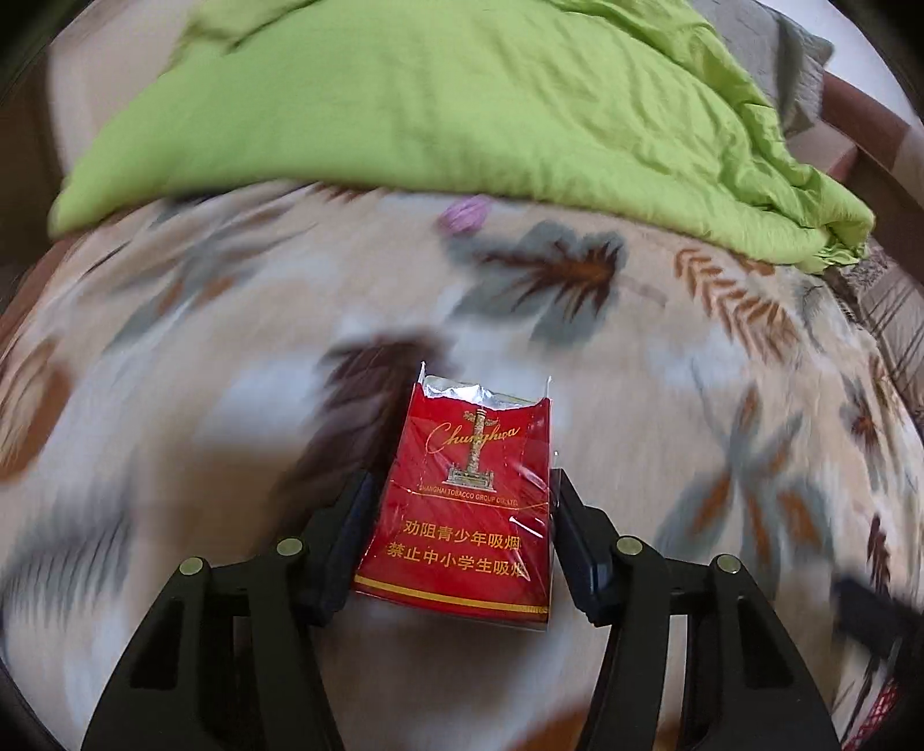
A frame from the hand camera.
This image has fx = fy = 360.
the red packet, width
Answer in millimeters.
Approximately 49mm
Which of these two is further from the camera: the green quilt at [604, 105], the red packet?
The green quilt
